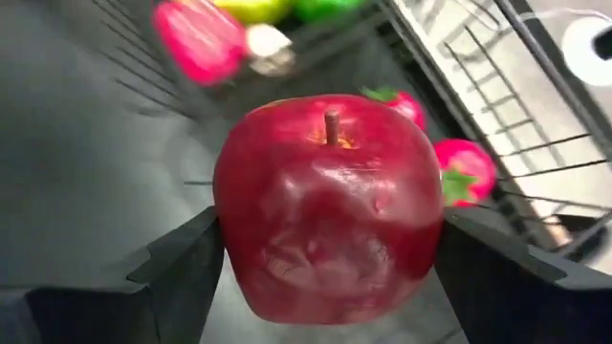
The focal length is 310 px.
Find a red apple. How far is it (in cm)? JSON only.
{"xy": [328, 187], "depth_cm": 7.6}
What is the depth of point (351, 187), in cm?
7.7
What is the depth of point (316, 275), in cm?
8.4
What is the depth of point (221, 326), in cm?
32.2
